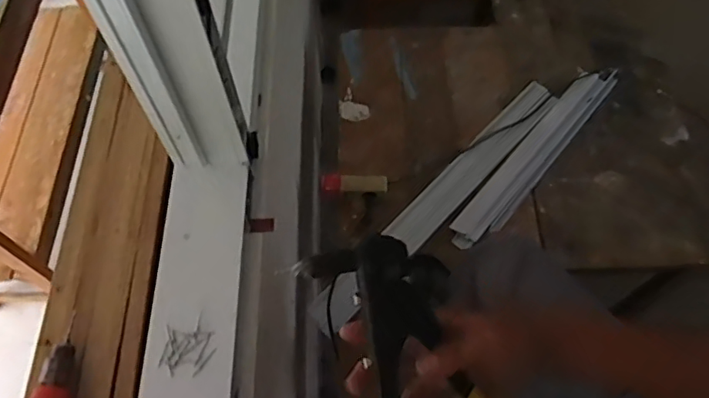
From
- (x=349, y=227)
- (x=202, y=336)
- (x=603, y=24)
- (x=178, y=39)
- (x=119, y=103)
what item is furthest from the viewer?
(x=603, y=24)

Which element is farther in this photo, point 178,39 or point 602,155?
point 602,155

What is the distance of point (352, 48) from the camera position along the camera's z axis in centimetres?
156.0

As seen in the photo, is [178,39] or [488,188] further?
[488,188]

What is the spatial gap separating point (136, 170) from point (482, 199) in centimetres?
78.2

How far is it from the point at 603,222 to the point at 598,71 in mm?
462

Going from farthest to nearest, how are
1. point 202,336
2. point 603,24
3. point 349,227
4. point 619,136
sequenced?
point 603,24, point 619,136, point 349,227, point 202,336

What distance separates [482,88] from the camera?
4.775ft

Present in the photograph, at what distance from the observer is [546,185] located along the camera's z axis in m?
1.34

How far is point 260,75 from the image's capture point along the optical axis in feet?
2.92

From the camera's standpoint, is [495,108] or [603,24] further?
[603,24]

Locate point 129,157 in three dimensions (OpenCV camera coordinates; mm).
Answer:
(-324, -60, 815)

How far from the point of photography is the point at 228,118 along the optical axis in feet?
2.24

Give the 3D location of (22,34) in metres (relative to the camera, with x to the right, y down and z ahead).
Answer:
(-0.882, -0.439, 1.501)

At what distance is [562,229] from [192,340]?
3.085ft

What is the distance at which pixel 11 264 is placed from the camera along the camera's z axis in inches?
58.57

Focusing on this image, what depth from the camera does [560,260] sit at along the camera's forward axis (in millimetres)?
1279

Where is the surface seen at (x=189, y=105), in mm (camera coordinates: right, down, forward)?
(-191, -109, 652)

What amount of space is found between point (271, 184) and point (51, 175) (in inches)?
31.13

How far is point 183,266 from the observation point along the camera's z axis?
70.7cm

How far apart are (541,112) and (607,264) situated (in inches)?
16.71

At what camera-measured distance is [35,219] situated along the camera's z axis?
1608 millimetres

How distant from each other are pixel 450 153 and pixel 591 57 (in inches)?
22.10
